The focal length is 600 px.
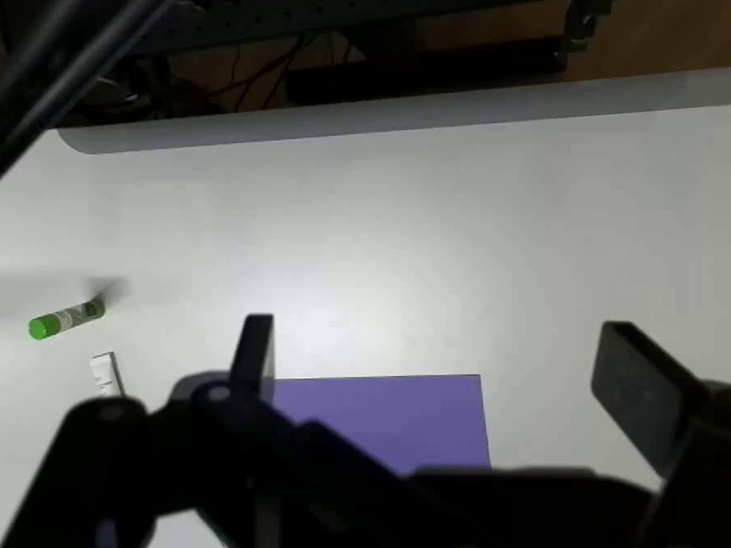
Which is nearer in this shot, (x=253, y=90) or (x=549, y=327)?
(x=549, y=327)

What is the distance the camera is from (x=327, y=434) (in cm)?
9.6

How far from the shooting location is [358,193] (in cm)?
65.8

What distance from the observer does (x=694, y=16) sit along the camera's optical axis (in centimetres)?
139.4

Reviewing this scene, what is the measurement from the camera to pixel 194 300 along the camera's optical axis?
0.72 m

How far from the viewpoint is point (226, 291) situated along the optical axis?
706mm

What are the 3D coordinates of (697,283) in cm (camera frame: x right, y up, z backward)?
(32.3, -1.0, -60.9)

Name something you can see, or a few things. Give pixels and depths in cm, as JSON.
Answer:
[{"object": "mat", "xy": [385, 416], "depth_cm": 69.1}]

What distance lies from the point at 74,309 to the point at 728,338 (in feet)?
2.36

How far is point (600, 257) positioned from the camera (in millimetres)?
621

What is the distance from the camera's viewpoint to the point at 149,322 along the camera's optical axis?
733 millimetres

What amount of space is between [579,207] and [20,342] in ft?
2.35

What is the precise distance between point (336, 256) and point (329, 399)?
0.559 feet

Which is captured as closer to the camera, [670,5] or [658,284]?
[658,284]

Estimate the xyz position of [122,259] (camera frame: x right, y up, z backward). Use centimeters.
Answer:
(-30.2, 1.8, -72.7)

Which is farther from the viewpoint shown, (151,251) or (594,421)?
(151,251)

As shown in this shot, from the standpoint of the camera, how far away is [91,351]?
75.7cm

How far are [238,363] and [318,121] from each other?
0.56m
